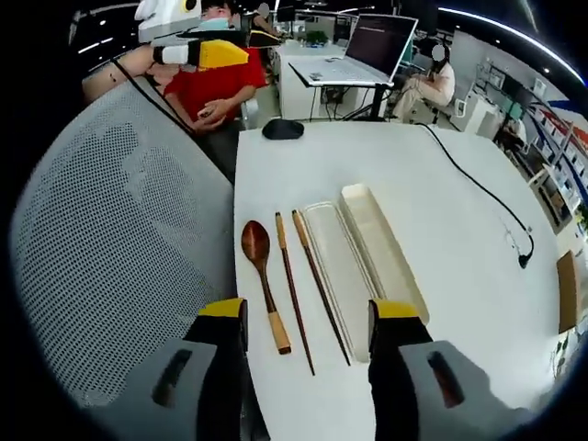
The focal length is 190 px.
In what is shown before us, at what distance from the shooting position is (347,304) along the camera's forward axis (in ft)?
0.73

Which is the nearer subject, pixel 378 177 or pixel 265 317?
pixel 265 317

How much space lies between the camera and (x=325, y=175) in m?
0.36

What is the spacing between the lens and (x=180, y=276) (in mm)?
183

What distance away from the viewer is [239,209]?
308 millimetres

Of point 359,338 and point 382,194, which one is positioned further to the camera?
point 382,194

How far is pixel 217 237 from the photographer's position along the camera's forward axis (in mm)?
275

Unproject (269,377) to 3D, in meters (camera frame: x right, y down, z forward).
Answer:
(-0.040, 0.189, 0.166)

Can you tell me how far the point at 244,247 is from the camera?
0.26 meters

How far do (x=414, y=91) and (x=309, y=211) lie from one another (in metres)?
2.17

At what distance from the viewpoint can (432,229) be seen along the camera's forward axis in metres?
0.29

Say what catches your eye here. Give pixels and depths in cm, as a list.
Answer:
- white table [441, 239]: 27.6 cm
- wooden spoon [263, 280]: 23.4 cm
- cream case [367, 253]: 25.1 cm

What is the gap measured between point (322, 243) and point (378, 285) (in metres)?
0.10

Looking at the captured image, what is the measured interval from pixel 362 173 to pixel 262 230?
8.78 inches

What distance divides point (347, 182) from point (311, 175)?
0.07m

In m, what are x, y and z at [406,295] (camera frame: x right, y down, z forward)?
(0.135, 0.105, 0.214)

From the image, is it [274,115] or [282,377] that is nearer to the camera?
[282,377]

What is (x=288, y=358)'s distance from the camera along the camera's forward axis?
0.595 feet
